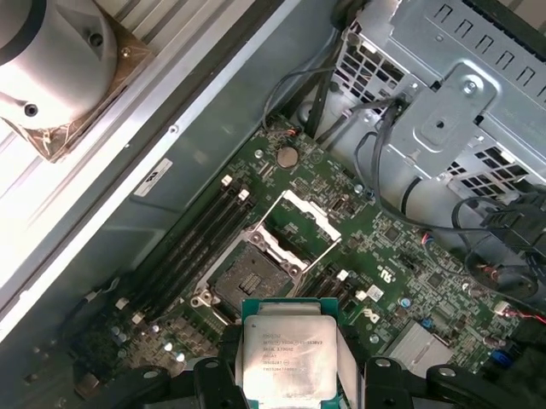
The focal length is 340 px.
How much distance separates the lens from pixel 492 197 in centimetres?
30.9

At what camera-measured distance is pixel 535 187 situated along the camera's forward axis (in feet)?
0.839

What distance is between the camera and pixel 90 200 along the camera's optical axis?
0.175 meters

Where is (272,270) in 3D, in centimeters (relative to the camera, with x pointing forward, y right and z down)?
(31.5, 0.2, 5.8)

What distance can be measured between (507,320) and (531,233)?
114mm

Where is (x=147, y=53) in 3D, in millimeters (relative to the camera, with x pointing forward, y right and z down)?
(350, -129, -162)

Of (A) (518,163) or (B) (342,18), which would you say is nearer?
(A) (518,163)

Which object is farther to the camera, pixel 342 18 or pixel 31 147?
pixel 31 147

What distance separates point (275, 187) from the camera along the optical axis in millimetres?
325

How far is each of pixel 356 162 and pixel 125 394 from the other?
0.229 m

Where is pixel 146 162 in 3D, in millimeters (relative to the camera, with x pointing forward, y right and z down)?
(177, -65, -24)

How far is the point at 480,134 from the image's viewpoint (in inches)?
9.75

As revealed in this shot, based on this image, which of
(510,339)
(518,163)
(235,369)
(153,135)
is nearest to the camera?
(235,369)

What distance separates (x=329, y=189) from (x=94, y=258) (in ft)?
0.680

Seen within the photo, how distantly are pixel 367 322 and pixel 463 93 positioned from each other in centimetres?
20.9

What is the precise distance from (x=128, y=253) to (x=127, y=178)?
13.3cm

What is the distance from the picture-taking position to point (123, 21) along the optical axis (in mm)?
365

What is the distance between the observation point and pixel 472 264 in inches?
12.20

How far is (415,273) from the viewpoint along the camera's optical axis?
1.037 ft

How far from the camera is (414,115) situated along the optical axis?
0.802 feet

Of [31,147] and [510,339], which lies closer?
[510,339]

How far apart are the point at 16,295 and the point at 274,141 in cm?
23.3

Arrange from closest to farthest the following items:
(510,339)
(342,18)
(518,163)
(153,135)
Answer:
(153,135) < (518,163) < (342,18) < (510,339)
